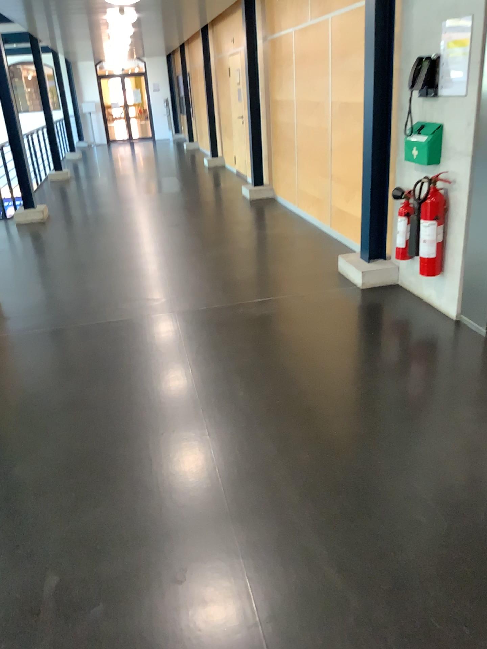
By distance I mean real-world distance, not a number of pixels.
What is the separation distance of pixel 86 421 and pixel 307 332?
1.53 metres

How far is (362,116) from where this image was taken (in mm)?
4305

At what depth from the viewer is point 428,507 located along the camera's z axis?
205 cm

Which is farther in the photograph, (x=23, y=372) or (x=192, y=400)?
(x=23, y=372)

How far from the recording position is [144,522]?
2.07 meters

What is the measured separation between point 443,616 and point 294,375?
1557mm

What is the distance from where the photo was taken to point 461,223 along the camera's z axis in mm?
3311

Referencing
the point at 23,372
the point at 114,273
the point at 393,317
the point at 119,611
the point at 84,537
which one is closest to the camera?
the point at 119,611

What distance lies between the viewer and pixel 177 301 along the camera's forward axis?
4.21 meters

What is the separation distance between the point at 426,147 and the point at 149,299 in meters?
2.29

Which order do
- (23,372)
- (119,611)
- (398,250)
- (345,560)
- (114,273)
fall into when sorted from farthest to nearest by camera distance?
(114,273)
(398,250)
(23,372)
(345,560)
(119,611)

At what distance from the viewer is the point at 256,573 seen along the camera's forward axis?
5.97 ft

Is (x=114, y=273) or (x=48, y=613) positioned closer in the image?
(x=48, y=613)

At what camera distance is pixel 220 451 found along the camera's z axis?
2441mm

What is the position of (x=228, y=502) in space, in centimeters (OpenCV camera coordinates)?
(-6, 73, 214)

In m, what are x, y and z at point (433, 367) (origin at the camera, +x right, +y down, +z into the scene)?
(1.07, 0.28, 3.02)

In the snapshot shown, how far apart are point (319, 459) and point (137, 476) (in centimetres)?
79

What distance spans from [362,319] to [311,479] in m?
1.70

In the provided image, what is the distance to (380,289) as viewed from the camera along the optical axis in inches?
166

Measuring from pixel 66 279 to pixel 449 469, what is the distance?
372 centimetres

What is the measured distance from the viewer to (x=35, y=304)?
4344mm

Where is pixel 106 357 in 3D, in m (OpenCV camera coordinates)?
(-0.85, 0.25, 3.40)

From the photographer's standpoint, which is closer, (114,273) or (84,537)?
(84,537)
